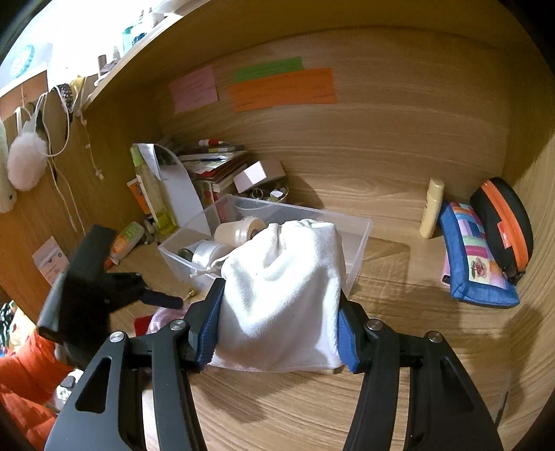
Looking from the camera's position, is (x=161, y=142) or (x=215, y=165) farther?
(x=161, y=142)

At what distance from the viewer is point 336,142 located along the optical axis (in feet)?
1.11

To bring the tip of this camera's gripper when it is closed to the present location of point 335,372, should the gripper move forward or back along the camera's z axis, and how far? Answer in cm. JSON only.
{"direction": "forward", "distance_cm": 5.3}

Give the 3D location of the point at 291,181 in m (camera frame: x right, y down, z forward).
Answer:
(0.036, -0.101, 0.427)

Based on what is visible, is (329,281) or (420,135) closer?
(329,281)

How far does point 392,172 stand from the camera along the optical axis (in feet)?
1.06

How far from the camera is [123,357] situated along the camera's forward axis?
5.3 cm

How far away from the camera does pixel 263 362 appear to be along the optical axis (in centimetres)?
9.0

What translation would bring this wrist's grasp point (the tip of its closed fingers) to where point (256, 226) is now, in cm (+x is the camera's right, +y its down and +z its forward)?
(-2.7, -4.3, 18.8)

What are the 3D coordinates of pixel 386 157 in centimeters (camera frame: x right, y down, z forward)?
(18.9, -12.4, 31.2)

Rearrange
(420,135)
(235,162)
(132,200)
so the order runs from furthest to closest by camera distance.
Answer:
(132,200) → (235,162) → (420,135)

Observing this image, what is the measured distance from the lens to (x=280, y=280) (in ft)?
0.33

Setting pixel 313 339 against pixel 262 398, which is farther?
pixel 262 398

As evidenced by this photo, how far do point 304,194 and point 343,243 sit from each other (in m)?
0.16

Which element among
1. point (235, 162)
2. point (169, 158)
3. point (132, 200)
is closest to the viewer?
point (169, 158)

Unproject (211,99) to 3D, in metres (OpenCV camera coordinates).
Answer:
(-0.134, -0.282, 0.383)

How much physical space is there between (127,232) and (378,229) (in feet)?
1.79

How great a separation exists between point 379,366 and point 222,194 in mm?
383

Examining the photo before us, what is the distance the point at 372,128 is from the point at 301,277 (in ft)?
1.02

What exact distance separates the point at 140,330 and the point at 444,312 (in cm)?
39.0

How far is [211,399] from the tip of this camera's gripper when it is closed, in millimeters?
167

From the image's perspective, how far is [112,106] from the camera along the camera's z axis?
1.130 ft

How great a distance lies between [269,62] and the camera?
0.29 m

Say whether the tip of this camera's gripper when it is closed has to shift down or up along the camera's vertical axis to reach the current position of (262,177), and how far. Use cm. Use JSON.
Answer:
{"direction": "up", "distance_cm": 12.9}

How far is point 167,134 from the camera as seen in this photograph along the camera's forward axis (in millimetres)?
494

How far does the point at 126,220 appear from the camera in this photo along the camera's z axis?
0.45 meters

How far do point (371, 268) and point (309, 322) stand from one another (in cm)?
23.3
